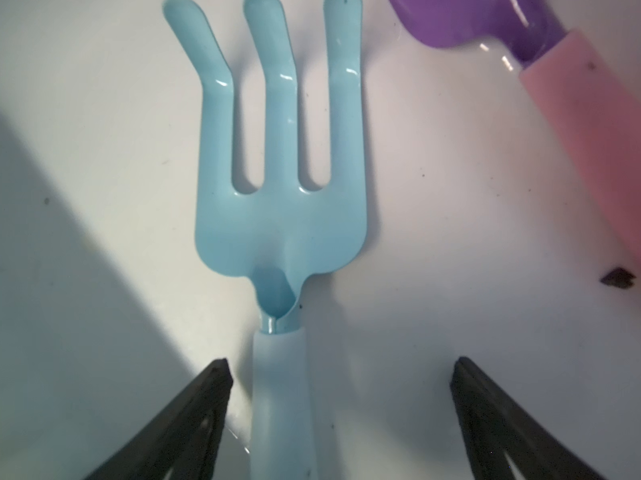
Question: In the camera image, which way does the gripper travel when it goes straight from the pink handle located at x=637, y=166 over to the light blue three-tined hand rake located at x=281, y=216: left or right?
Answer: Left.

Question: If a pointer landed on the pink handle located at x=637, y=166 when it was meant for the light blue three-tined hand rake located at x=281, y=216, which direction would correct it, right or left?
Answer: Left.

